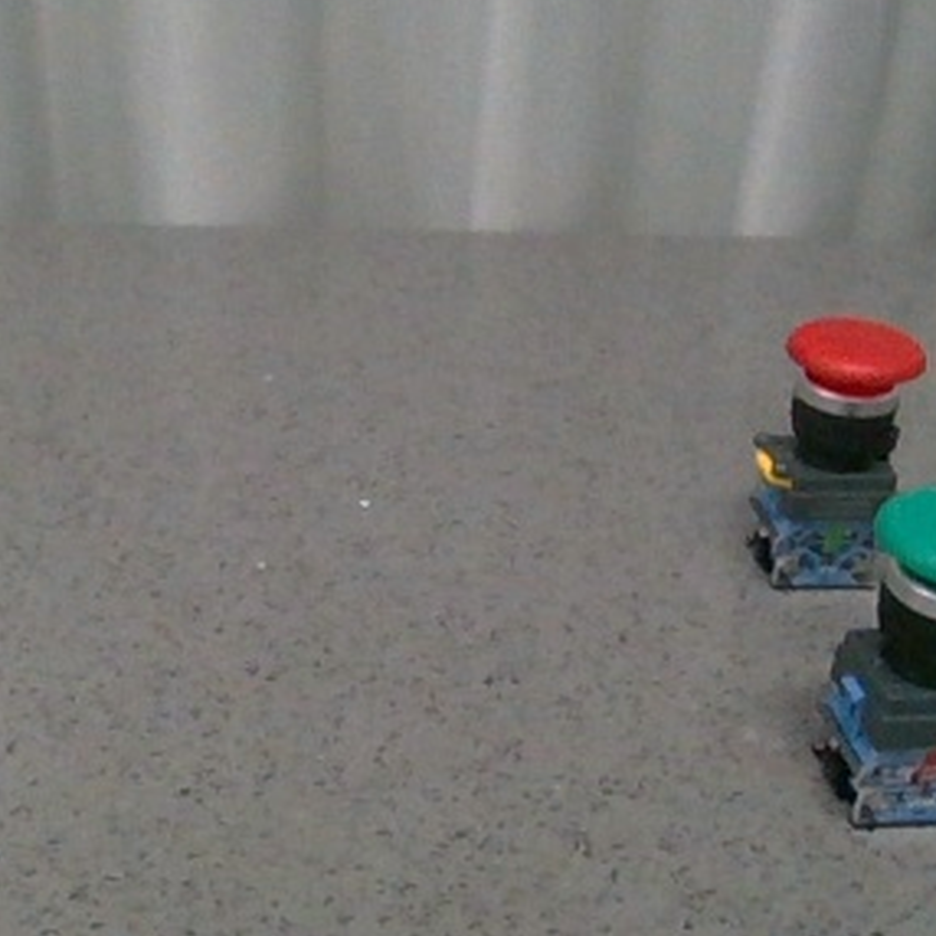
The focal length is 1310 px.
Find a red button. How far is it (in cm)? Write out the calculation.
Pixel: (862, 358)
Endpoints: (793, 358), (924, 358)
Span in pixels = 924 − 793 = 131 px
Real span ≈ 3.6 cm
Distance from the camera = focal length × real span ÷ span in pixels = 1310 × 3.6 ÷ 131 = 36.0 cm
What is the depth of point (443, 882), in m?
0.290
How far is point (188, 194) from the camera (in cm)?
67.9
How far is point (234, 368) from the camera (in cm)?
53.6
